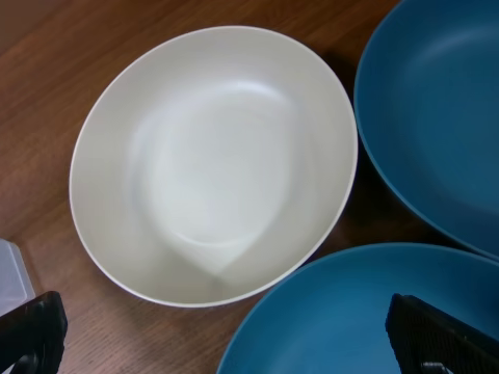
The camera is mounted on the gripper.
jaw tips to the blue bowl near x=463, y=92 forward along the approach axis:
18 cm
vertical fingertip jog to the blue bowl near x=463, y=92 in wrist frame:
Up: 3 cm
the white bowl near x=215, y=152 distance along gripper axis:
19 cm
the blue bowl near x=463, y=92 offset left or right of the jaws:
Right: 16 cm
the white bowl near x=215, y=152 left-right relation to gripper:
Left
